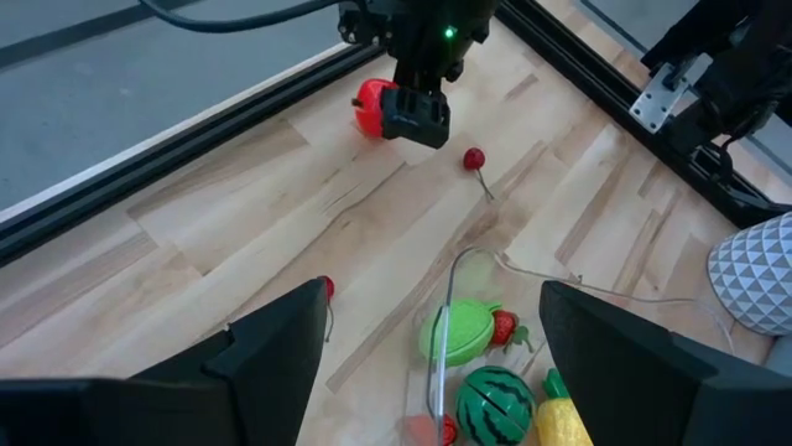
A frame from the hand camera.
### Gripper shoves the red apple located at (369, 110) sideways, camera view: which way does it go, right or left?
Left

### Tap the red apple located at (369, 110) on its left side, camera view. Does the red apple located at (369, 110) end up farther or closer, relative to the black frame rail located at (223, 130)?
Farther

